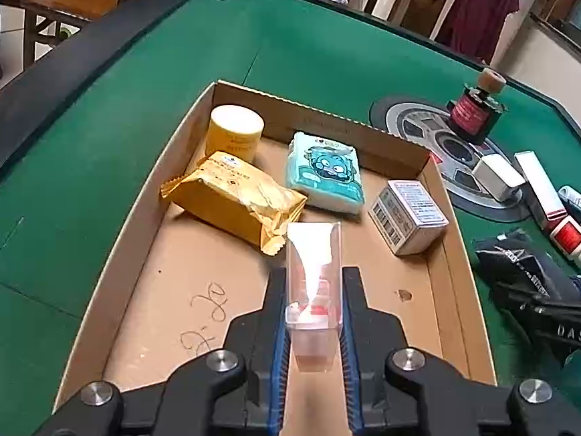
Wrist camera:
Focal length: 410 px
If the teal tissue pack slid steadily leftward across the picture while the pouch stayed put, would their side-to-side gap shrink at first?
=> No
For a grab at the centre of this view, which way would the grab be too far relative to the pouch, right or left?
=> Left
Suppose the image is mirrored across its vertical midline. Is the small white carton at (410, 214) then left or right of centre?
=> Left
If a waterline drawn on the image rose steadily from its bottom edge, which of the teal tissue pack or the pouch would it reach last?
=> The teal tissue pack
